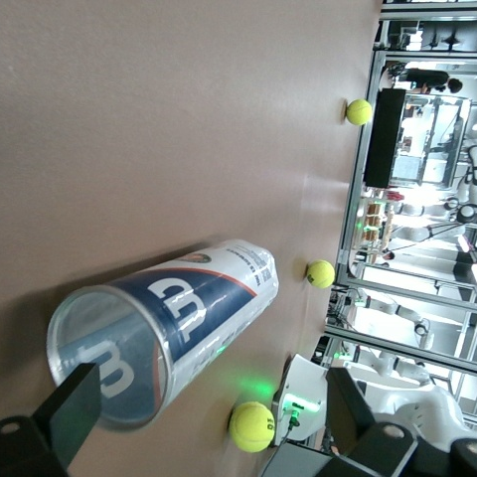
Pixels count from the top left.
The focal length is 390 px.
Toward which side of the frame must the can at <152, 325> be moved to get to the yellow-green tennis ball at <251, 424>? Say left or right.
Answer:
right
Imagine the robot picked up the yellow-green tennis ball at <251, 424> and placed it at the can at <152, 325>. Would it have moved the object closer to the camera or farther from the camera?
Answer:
closer
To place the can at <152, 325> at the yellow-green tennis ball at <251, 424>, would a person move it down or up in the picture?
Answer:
down
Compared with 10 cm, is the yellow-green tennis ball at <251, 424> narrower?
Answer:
Yes
